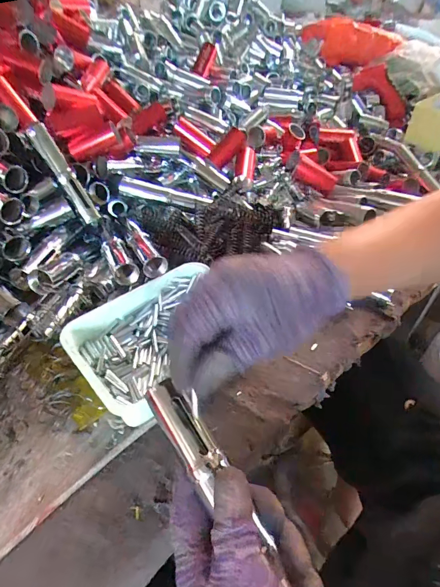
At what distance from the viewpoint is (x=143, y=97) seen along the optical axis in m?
0.596

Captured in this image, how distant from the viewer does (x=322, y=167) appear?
56.0cm

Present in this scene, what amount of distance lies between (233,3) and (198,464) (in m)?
0.897

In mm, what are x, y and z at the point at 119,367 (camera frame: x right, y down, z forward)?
(-99, 72, 357)

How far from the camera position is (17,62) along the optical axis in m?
0.495

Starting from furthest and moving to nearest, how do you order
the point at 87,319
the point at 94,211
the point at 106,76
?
the point at 106,76
the point at 94,211
the point at 87,319

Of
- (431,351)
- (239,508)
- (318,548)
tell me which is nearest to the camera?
(239,508)

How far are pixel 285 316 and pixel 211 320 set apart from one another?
4.5 cm

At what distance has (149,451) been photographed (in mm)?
306

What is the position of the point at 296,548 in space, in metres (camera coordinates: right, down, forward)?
(0.046, 0.154, 0.222)

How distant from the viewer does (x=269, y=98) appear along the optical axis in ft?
2.149

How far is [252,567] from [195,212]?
400mm

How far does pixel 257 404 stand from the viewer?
0.339m

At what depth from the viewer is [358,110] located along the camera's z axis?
71.7 centimetres

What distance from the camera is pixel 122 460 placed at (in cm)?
30.2

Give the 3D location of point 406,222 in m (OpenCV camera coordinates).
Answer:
(0.152, -0.058, 0.299)

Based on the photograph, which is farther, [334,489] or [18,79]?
[334,489]

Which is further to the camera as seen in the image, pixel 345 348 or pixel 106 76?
pixel 106 76

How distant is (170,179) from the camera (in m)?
0.565

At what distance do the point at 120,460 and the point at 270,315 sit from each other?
7.45 inches

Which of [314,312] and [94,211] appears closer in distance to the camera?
[314,312]

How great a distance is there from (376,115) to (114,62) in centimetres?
49.9

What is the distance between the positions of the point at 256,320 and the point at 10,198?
0.336 meters
